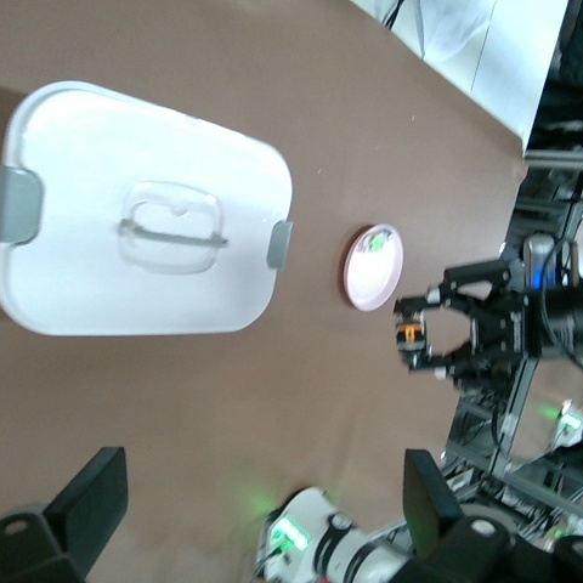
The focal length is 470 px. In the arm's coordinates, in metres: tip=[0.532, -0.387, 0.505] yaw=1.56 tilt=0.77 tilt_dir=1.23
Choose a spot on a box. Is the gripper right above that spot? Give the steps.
Box: at (134, 214)
Spot straight below the gripper: (12, 279)
Error right in the image ~ 0.120 m
Error up in the image ~ 0.043 m
Image right, in the arm's axes = (cos(yaw), sin(yaw)) = (cos(1.56), sin(1.56)) = (0.011, 1.000)
Image up, in the arm's axes = (-sin(yaw), cos(yaw)) = (-1.000, 0.011)
Move = error right * image right + error up * image up = 0.120 * (0.011, 1.000) + 0.043 * (-1.000, 0.011) = (-0.042, 0.120) m
New position = tip + move = (0.532, -0.387) + (-0.042, 0.120) = (0.490, -0.267) m
Length of the move = sqrt((-0.042)**2 + 0.120**2) = 0.127 m
Lined up (within 0.02 m)? 0.127 >= 0.02, so no
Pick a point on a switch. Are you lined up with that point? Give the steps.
Switch: at (409, 335)
Spot straight below the gripper: (12, 279)
Error right in the image ~ 0.280 m
Error up in the image ~ -0.069 m
Image right, in the arm's axes = (cos(yaw), sin(yaw)) = (cos(1.56), sin(1.56)) = (0.011, 1.000)
Image up, in the arm's axes = (-sin(yaw), cos(yaw)) = (-1.000, 0.011)
Move = error right * image right + error up * image up = 0.280 * (0.011, 1.000) + (-0.069) * (-1.000, 0.011) = (0.072, 0.279) m
New position = tip + move = (0.532, -0.387) + (0.072, 0.279) = (0.604, -0.108) m
Length of the move = sqrt(0.072**2 + 0.279**2) = 0.288 m
Lined up (within 0.02 m)? 0.288 >= 0.02, so no
